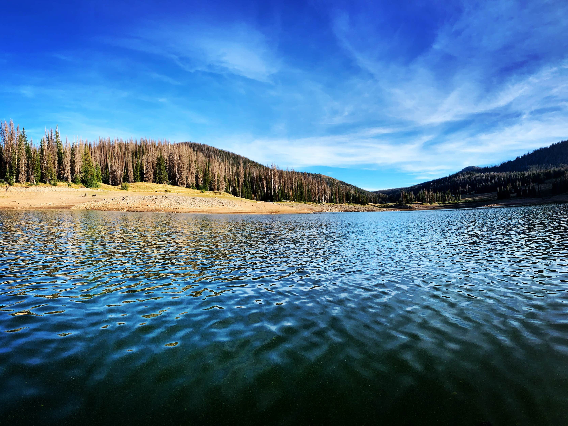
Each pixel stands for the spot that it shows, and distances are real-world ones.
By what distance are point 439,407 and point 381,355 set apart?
1778 mm

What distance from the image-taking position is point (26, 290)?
11018mm

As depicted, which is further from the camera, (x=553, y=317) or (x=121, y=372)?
(x=553, y=317)

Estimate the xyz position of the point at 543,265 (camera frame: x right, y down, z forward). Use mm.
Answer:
(12678, 2591, 16626)

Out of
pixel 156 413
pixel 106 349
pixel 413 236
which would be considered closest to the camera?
pixel 156 413

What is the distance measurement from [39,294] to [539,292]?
1768 cm

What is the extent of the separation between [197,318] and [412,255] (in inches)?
608

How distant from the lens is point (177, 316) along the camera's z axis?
9123mm

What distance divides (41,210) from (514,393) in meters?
75.7

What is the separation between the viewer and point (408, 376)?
20.5 ft

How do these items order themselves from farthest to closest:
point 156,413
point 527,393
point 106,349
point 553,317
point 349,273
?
point 349,273, point 553,317, point 106,349, point 527,393, point 156,413

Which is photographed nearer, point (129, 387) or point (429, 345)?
point (129, 387)

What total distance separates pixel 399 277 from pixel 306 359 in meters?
8.70

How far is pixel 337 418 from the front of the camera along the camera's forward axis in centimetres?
504

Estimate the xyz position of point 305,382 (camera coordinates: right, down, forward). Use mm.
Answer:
(378, 3159, 5969)

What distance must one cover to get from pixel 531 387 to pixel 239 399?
5.17m

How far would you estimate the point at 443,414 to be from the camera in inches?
204

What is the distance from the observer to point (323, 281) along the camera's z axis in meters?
13.6

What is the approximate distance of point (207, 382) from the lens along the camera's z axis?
19.1 feet

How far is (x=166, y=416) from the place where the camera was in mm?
4875

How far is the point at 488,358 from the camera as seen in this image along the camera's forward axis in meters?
7.03

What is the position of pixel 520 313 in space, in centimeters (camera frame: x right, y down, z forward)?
(683, 292, 980)
